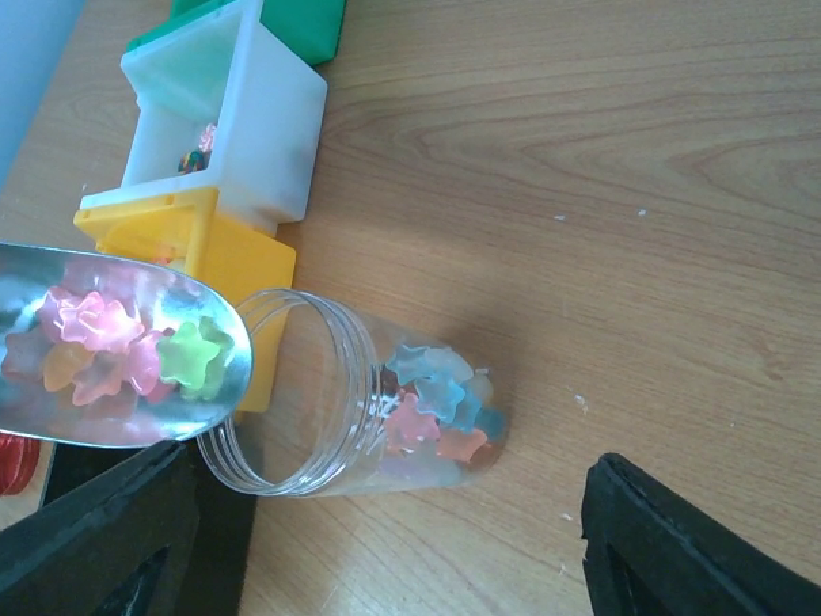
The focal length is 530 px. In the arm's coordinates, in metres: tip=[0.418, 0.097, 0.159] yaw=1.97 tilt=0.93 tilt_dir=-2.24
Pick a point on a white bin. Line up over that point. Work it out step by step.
White bin: pixel (192, 63)
Where the gripper would land: (593, 477)
Error right in the image ≈ -0.218 m
Error up in the image ≈ 0.261 m
Image right, in the arm's axes = (cos(yaw), sin(yaw)) = (cos(1.97), sin(1.97)) = (-0.389, 0.921)
Image up, in the arm's axes = (-sin(yaw), cos(yaw)) = (-0.921, -0.389)
Move = error right · image right + error up · image up = -0.218 · (-0.389, 0.921) + 0.261 · (-0.921, -0.389) = (-0.156, -0.302) m
Goal = tip + move = (0.418, 0.097) + (-0.156, -0.302) = (0.262, -0.205) m
Distance to move = √((-0.156)² + (-0.302)²) = 0.340 m
Lined up before moving (within 0.02 m)? 0.340 ≥ 0.02, so no
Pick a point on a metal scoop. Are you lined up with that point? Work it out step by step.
Metal scoop: pixel (8, 341)
Where the gripper would land: (593, 477)
Error right in the image ≈ -0.138 m
Error up in the image ≈ 0.039 m
Image right, in the arm's axes = (cos(yaw), sin(yaw)) = (cos(1.97), sin(1.97)) = (-0.389, 0.921)
Image up, in the arm's axes = (-sin(yaw), cos(yaw)) = (-0.921, -0.389)
Move = error right · image right + error up · image up = -0.138 · (-0.389, 0.921) + 0.039 · (-0.921, -0.389) = (0.018, -0.142) m
Goal = tip + move = (0.418, 0.097) + (0.018, -0.142) = (0.436, -0.045) m
Distance to move = √(0.018² + (-0.142)²) = 0.143 m
Lined up (within 0.02 m)? 0.143 ≥ 0.02, so no
